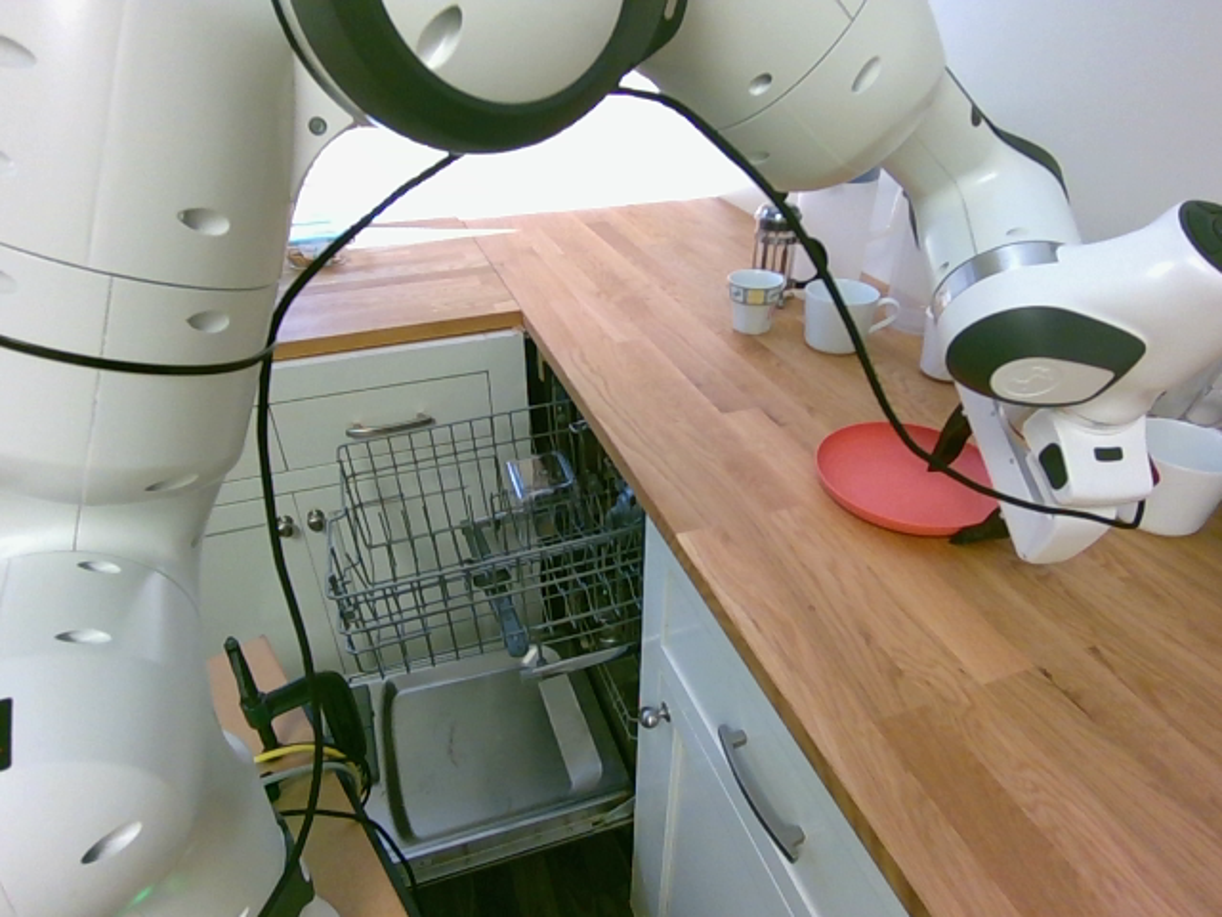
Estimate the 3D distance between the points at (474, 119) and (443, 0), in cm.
3.1
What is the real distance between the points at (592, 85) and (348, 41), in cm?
6.8
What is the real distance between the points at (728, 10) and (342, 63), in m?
0.15
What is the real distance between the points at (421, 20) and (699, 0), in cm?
12.8
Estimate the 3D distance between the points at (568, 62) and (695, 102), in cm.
12.9
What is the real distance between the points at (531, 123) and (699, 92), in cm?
12.5
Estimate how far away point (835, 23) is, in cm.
28.3
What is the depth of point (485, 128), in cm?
21.4
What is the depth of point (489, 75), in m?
0.20
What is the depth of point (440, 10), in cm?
18.7
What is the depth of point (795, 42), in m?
0.28
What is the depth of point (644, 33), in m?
0.22
